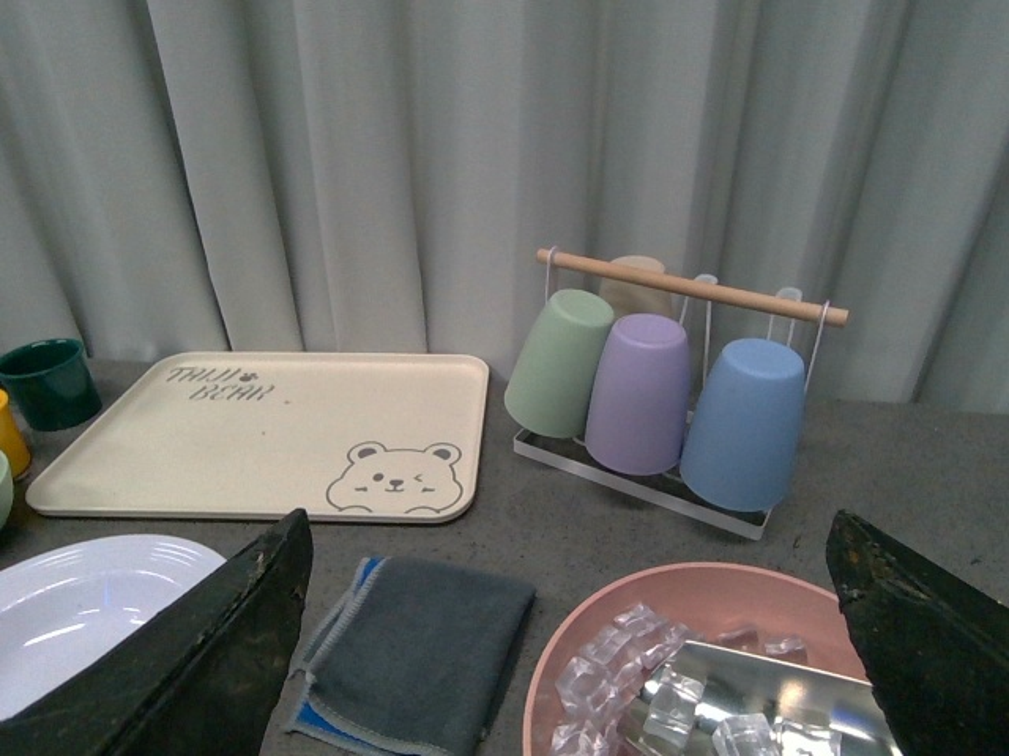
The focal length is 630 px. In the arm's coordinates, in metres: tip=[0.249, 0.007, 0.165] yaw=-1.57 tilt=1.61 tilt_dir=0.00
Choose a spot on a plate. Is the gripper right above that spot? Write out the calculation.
Plate: at (79, 608)
Where the gripper would land: below the picture
Offset right in the picture ≈ -0.301 m
Offset up in the picture ≈ 0.217 m
Picture right, in the arm's axes = (cos(yaw), sin(yaw)) = (cos(-1.57), sin(-1.57)) = (0.001, -1.000)
Picture up, in the arm's axes = (-sin(yaw), cos(yaw)) = (1.000, 0.001)
Move = offset right × picture right + offset up × picture up = -0.301 × (0.001, -1.000) + 0.217 × (1.000, 0.001) = (0.217, 0.301) m
New position = tip + move = (0.249, 0.007) + (0.217, 0.301) = (0.466, 0.308) m
Length of the move = √(0.217² + 0.301²) = 0.371 m
Lined up (within 0.02 m)? 0.371 ≥ 0.02, so no
